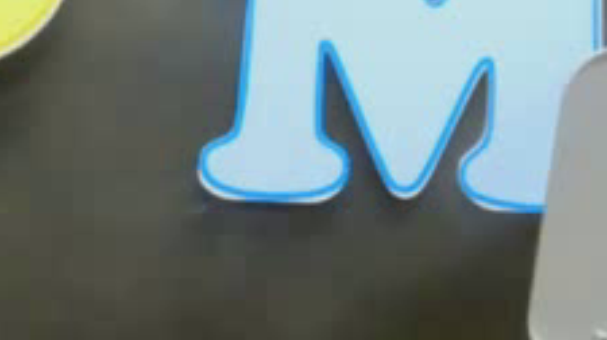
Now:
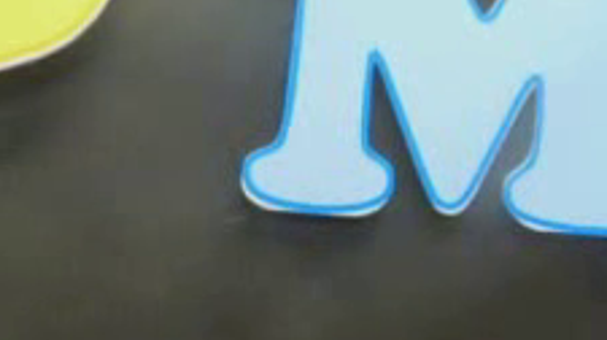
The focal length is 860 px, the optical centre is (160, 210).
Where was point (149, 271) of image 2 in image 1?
[114, 263]
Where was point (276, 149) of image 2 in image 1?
[232, 140]
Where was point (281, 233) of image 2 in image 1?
[242, 222]
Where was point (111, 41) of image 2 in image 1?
[68, 40]
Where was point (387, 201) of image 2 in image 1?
[343, 186]
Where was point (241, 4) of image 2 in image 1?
out of view
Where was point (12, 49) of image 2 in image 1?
out of view
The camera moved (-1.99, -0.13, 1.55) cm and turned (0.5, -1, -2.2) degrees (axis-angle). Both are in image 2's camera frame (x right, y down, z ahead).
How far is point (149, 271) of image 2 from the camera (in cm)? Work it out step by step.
Same point in image 1: (114, 263)
Lens distortion: too large to triangulate
Depth by eye ≈ 73.2 cm
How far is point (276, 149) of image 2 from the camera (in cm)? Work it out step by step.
Same point in image 1: (232, 140)
Lens distortion: too large to triangulate
Depth by eye ≈ 71.8 cm
